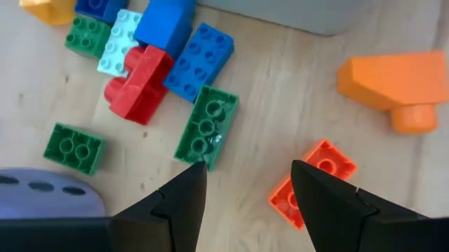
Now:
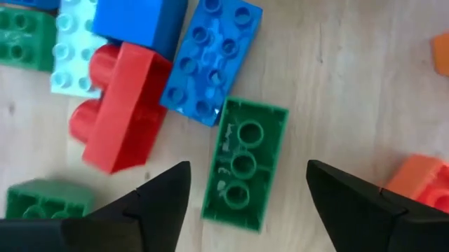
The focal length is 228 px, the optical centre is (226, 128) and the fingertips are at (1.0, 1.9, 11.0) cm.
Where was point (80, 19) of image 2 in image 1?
[125, 30]
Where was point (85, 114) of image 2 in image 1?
[115, 84]
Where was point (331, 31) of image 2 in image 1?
[276, 59]
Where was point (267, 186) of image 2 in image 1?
[218, 142]
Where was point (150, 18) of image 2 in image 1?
[167, 33]
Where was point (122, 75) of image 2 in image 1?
[143, 63]
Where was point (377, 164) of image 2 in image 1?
[297, 144]
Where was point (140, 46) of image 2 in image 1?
[158, 48]
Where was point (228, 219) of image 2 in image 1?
[190, 160]
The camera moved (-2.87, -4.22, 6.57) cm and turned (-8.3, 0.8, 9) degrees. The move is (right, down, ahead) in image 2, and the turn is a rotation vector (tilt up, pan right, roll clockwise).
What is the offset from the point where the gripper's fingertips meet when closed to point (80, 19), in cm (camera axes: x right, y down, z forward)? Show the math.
Match in image 1: (125, 30)
Lens distortion: small
Corrected for the turn = (125, 30) rotated by (8.3, -0.8, -9) degrees = (96, 7)
Parallax in x = 96 − 80 = 16 px
Pixels from centre = 96 − 226 = -130 px
Depth = (focal length × move right − pixels from centre × move ahead) / parallax = (228 × (-2.87) − (-130) × 6.57) / 16 = (-654.36 − (-854.1)) / 16 = 199.74 / 16 = 12.5 cm
Right of the camera ≈ -8.1 cm
Down from the camera ≈ -6.1 cm
Offset = (right, down, depth) − fingertips = (-8.1, -6.1, 12.5) − (1.0, 1.9, 11.0) = (-9.1, -8.0, 1.5) cm
Would closing now pinch that exact spot? no
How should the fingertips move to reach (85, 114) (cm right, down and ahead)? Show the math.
Match in image 1: (115, 84)
Lens distortion: small
Corrected for the turn = (115, 84) rotated by (8.3, -0.8, -9) degrees = (99, 67)
Parallax in y = 67 − 114 = -47 px
Pixels from centre = 67 − 128 = -61 px
Depth = (focal length × move down − pixels from centre × move ahead) / parallax = (228 × (-4.22) − (-61) × 6.57) / (-47) = (-962.16 − (-400.77)) / (-47) = -561.39 / (-47) = 11.9 cm
Right of the camera = (x − centre x) × depth / focal length = (85 − 226) × 11.9 / 228 = -7.4 cm
Down from the camera = (y − centre y) × depth / focal length = (114 − 128) × 11.9 / 228 = -0.7 cm
Offset = (right, down, depth) − fingertips = (-7.4, -0.7, 11.9) − (1.0, 1.9, 11.0) = (-8.4, -2.6, 0.9) cm
Would closing now pinch that exact spot? no
